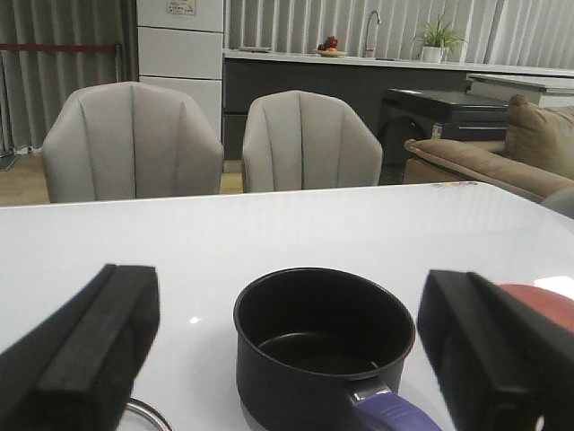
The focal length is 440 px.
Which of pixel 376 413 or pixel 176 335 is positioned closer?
pixel 376 413

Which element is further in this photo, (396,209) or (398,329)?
(396,209)

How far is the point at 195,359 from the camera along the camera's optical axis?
0.480m

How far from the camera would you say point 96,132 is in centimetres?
122.8

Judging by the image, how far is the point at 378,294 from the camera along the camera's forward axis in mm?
468

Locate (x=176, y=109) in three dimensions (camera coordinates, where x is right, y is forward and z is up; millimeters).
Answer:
(-329, 1311, 257)

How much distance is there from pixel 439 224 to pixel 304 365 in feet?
1.741

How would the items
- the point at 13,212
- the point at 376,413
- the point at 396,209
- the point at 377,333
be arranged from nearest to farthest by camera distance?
the point at 376,413 → the point at 377,333 → the point at 13,212 → the point at 396,209

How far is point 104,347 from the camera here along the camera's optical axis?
8.1 cm

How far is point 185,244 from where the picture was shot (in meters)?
0.733

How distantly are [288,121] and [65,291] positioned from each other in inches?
38.67

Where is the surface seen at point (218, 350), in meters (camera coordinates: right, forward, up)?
(-0.077, 0.495, -0.171)

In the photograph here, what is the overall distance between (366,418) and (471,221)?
2.345ft

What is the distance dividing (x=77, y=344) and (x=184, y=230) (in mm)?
720

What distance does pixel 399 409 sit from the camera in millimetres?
317

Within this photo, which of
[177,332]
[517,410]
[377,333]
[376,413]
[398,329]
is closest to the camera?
[517,410]

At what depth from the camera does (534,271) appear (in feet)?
2.462

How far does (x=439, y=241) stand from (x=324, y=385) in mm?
549

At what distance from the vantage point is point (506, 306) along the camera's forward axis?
8.8cm

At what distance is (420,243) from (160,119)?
845 millimetres

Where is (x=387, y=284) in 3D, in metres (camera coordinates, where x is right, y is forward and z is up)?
(0.150, 0.668, -0.131)

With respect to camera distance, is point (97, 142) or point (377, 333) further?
point (97, 142)

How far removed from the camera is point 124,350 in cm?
8.8
